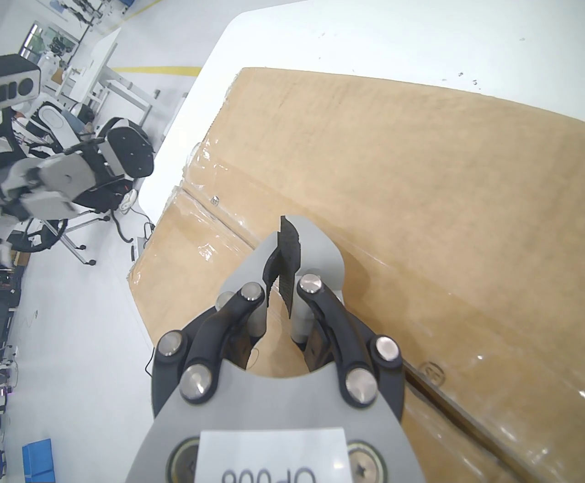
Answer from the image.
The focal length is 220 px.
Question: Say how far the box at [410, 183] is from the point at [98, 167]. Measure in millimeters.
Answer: Around 313mm

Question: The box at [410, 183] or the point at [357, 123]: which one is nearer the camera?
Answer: The box at [410, 183]

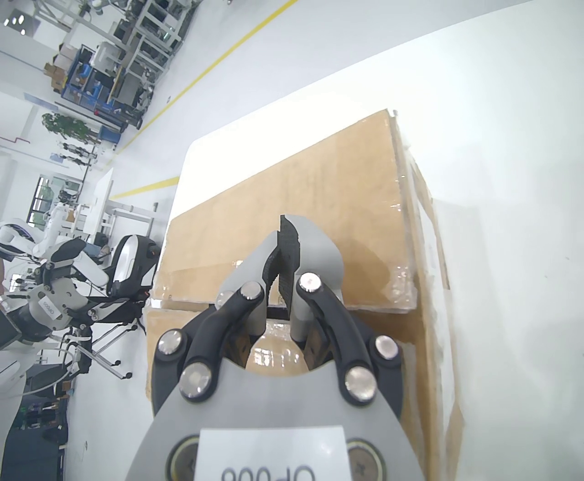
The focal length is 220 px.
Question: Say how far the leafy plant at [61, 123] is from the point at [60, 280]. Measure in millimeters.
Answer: Around 7466mm

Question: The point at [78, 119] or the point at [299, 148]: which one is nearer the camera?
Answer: The point at [299, 148]

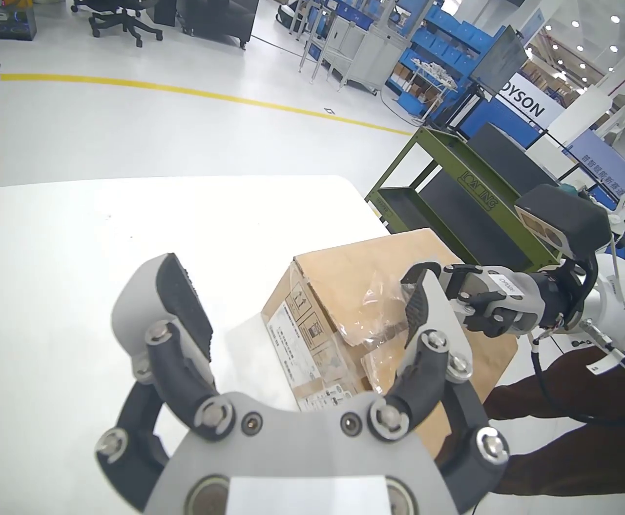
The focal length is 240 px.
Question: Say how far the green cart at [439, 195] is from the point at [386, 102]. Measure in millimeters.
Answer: Around 4038mm

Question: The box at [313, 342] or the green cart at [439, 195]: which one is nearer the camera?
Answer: The box

